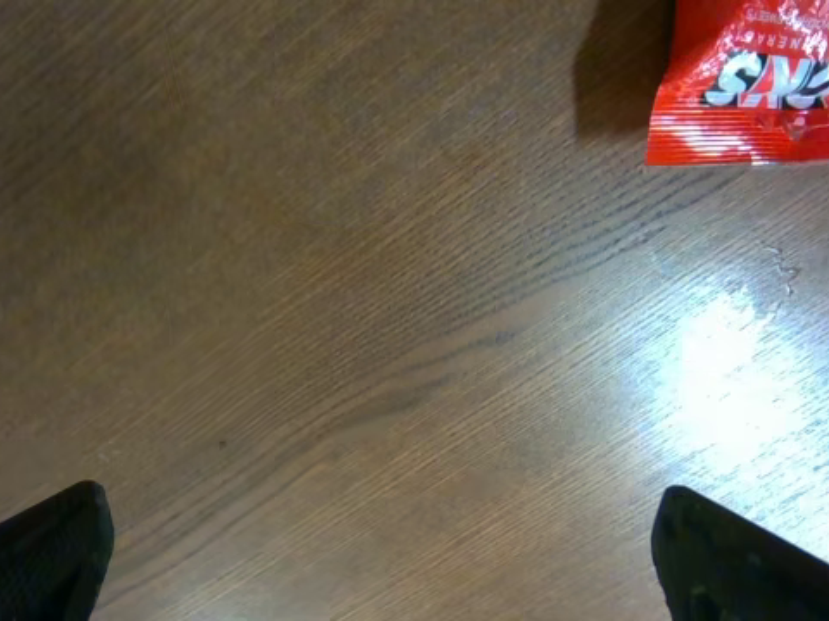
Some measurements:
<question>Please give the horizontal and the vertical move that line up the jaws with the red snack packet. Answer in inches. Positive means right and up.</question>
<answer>[5.8, 2.6]</answer>
